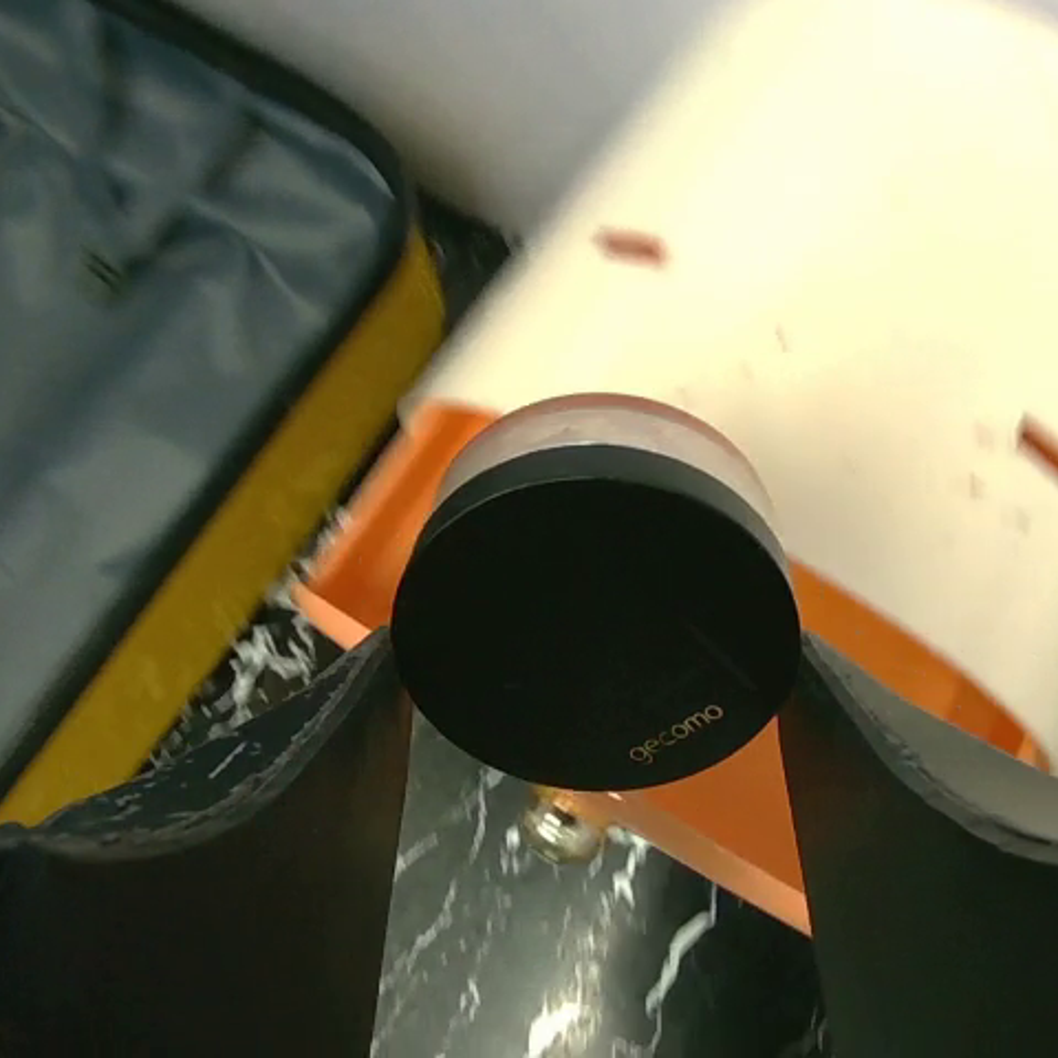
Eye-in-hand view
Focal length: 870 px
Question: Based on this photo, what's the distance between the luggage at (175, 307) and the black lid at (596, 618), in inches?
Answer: 17.4 inches

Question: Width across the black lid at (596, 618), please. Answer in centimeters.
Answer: 5.6 centimeters

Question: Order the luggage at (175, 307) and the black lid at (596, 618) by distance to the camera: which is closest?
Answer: the black lid

